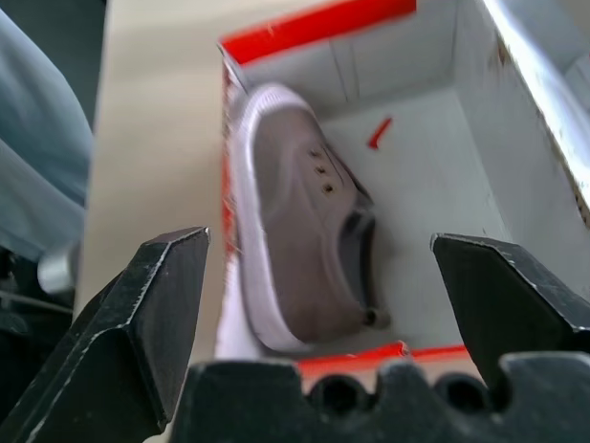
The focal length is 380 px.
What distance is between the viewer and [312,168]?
0.670 ft

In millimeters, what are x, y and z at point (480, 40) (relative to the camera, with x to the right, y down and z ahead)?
(94, -92, 191)

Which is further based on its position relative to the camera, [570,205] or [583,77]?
[583,77]

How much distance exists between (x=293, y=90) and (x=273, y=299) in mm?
138

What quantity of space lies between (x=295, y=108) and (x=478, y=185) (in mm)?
116

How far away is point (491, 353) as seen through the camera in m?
0.076

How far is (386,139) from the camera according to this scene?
25.1cm

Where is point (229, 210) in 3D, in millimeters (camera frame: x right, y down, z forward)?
(-30, -5, 177)

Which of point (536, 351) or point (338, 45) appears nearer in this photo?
point (536, 351)

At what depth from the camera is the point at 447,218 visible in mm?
219

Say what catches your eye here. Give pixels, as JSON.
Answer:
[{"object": "shoe", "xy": [299, 233]}]

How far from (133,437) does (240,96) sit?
189 millimetres

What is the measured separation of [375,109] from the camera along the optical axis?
256mm

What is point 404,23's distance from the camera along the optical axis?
8.36 inches

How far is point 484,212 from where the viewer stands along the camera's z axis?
0.699 ft

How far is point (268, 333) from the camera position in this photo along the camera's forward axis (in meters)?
0.165

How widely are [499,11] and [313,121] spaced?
104mm

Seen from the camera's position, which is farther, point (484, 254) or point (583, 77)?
point (583, 77)
